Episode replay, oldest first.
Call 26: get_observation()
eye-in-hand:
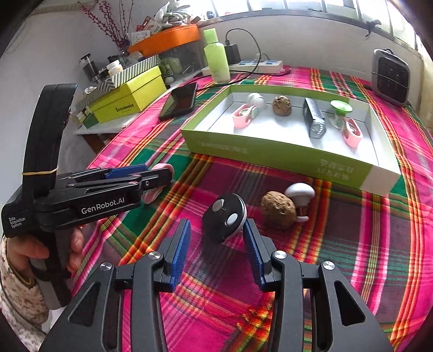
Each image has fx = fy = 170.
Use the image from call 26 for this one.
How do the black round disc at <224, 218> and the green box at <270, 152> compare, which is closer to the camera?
the black round disc
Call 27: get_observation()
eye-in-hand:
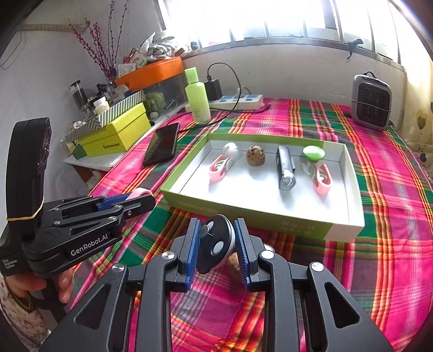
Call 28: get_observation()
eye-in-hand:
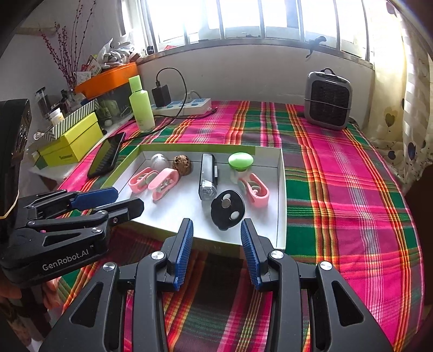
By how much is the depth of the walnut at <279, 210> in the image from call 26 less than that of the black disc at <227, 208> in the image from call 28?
6.8cm
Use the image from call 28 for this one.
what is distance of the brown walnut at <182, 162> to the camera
23.4cm
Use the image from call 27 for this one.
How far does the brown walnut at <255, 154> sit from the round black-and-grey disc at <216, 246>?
16.9cm
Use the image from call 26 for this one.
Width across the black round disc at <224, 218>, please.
3.9cm
